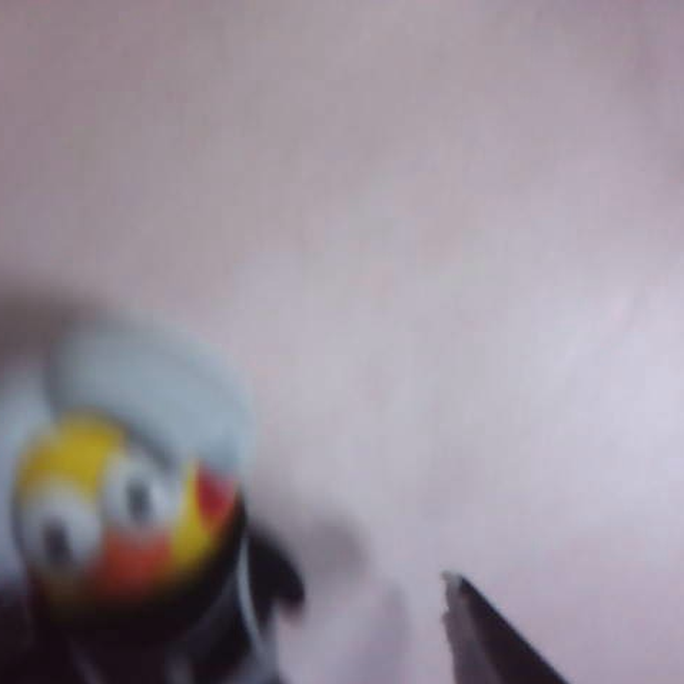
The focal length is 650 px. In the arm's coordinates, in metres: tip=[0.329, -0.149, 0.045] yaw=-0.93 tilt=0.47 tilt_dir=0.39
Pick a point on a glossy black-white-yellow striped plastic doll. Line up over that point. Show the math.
Glossy black-white-yellow striped plastic doll: at (113, 521)
Going straight down, the gripper lands at: (225, 567)
Error right in the picture ≈ -0.014 m
Error up in the picture ≈ 0.016 m
Picture right, in the arm's axes = (cos(yaw), sin(yaw)) = (cos(-0.93), sin(-0.93)) = (0.598, -0.802)
Picture up, in the arm's axes = (-sin(yaw), cos(yaw)) = (0.802, 0.598)
Move = error right * picture right + error up * picture up = -0.014 * (0.598, -0.802) + 0.016 * (0.802, 0.598) = (0.004, 0.021) m
Goal = tip + move = (0.329, -0.149) + (0.004, 0.021) = (0.333, -0.128) m
Distance to move = sqrt(0.004^2 + 0.021^2) = 0.021 m
Lined up before the move (within 0.02 m)? 0.021 >= 0.02, so no
